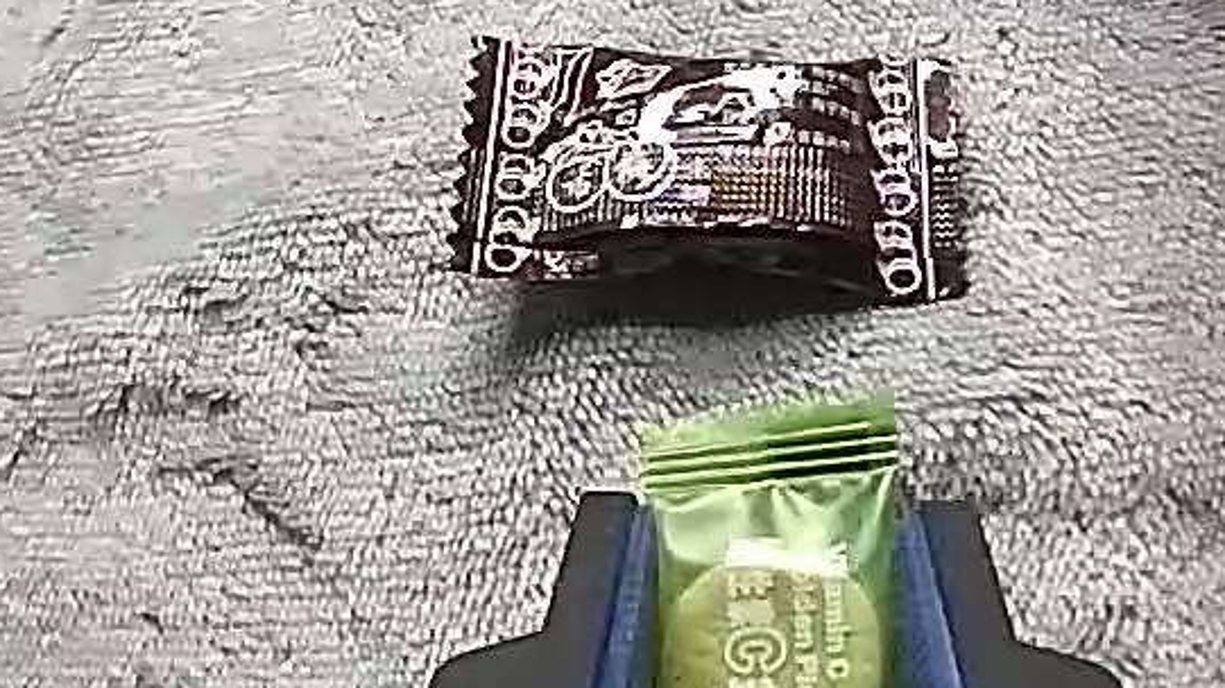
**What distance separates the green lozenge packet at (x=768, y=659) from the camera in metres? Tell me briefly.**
Somewhere near 0.122 m.

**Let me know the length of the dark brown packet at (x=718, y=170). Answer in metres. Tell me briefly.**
Estimated 0.053 m.

